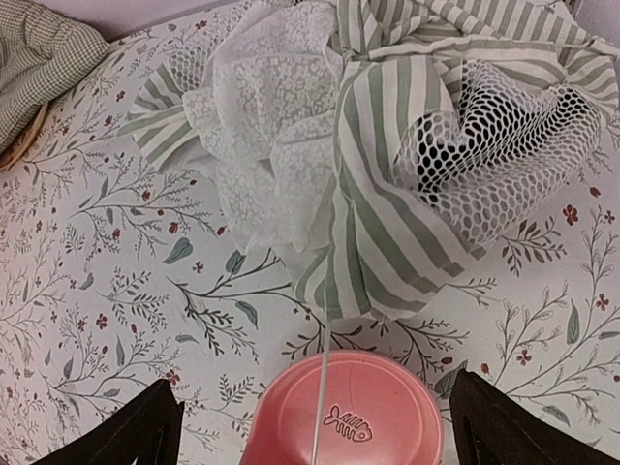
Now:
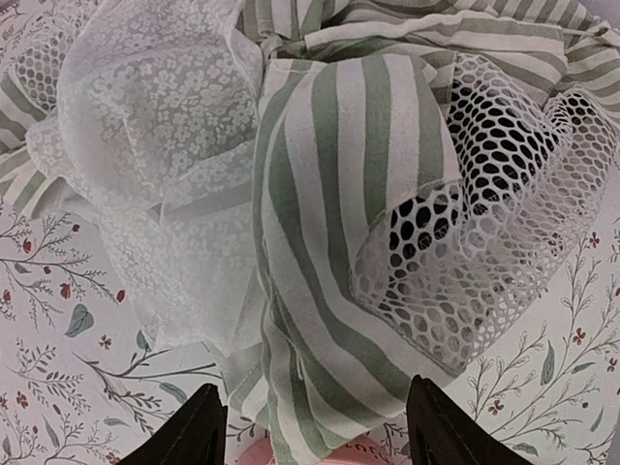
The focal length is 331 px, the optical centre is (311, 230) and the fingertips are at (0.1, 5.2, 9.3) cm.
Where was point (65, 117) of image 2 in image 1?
[220, 82]
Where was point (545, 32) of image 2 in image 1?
[538, 46]
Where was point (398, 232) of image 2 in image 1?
[416, 137]
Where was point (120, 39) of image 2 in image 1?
[253, 48]
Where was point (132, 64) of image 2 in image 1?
[266, 57]
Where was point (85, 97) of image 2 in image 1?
[235, 72]
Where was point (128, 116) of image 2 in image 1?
[260, 87]
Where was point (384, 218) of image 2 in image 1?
[408, 132]
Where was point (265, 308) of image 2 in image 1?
[336, 186]
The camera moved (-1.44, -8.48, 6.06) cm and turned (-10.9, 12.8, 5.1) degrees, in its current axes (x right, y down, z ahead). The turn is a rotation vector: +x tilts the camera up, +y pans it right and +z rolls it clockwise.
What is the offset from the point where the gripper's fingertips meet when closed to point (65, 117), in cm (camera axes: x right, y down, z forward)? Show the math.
In image 1: (220, 82)
Lens distortion: large, but it has little effect on this depth
Without the rotation = (220, 82) rotated by (10.9, -12.8, -5.1) degrees = (97, -9)
Disparity in y = -9 − 117 = -126 px
Pixels from centre = -9 − 230 = -239 px
Depth = (focal length × move down − pixels from centre × move ahead) ÷ disparity = (331 × (-8.48) − (-239) × 6.06) ÷ (-126) = (-2806.88 − (-1448.34)) ÷ (-126) = -1358.54 ÷ (-126) = 10.8 cm
Right of the camera ≈ -10.5 cm
Down from the camera ≈ -4.8 cm
From the fingertips = (right, down, depth) − fingertips = (-10.5, -4.8, 10.8) − (0.1, 5.2, 9.3) = (-10.6, -10.0, 1.5) cm
Between the fingers? no
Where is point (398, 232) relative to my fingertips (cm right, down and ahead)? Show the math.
In image 1: (416, 137)
Lens distortion: small
Without the rotation = (416, 137) rotated by (10.9, -12.8, -5.1) degrees = (332, 64)
Disparity in y = 64 − 232 = -168 px
Pixels from centre = 64 − 230 = -166 px
Depth = (focal length × move down − pixels from centre × move ahead) ÷ disparity = (331 × (-8.48) − (-166) × 6.06) ÷ (-168) = (-2806.88 − (-1005.96)) ÷ (-168) = -1800.92 ÷ (-168) = 10.7 cm
Right of the camera = (x − centre x) × depth ÷ focal length = (398 − 311) × 10.7 ÷ 331 = 2.8 cm
Down from the camera = (y − centre y) × depth ÷ focal length = (232 − 230) × 10.7 ÷ 331 = 0.1 cm
From the fingertips = (right, down, depth) − fingertips = (2.8, 0.1, 10.7) − (0.1, 5.2, 9.3) = (2.7, -5.1, 1.4) cm
Between the fingers? no
